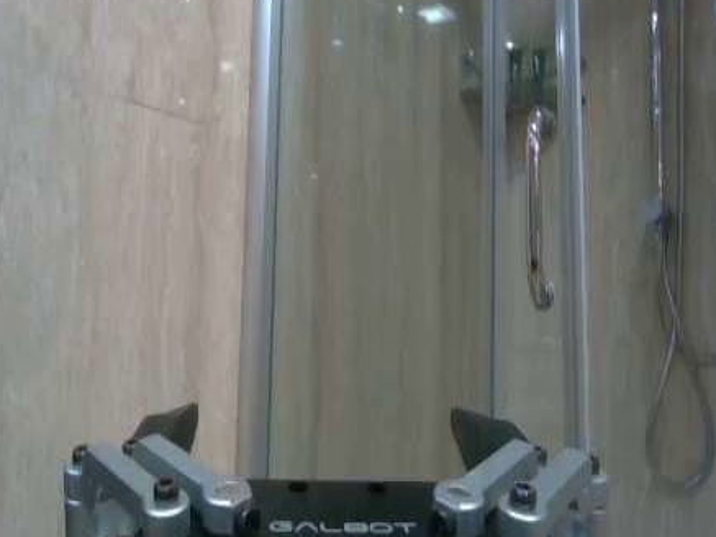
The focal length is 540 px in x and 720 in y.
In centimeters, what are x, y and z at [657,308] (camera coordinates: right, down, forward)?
(64.3, 6.3, 123.7)

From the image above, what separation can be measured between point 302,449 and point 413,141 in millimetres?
353

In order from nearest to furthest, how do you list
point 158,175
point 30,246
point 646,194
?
point 30,246
point 158,175
point 646,194

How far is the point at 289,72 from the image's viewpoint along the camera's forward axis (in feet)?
2.680

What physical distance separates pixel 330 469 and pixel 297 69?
443 mm

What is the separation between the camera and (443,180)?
635 mm

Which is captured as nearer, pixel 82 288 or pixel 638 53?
pixel 82 288

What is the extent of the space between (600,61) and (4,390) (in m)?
1.343

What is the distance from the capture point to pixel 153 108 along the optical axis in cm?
70.2

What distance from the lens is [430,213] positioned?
64.4cm

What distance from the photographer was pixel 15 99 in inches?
22.42

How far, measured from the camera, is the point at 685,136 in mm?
1222

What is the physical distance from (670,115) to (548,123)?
31.98 inches

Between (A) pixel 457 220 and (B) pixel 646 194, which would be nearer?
(A) pixel 457 220

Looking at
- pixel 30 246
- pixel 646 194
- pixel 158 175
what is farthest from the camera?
pixel 646 194

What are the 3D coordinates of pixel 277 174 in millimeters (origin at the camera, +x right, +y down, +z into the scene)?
(-127, -110, 816)

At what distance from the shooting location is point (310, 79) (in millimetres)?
789

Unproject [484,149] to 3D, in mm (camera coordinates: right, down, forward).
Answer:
(135, -98, 600)

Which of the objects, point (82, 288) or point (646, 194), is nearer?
point (82, 288)

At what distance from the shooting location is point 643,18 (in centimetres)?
128.2

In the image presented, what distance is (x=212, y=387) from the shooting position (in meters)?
0.774

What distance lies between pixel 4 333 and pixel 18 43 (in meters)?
0.253
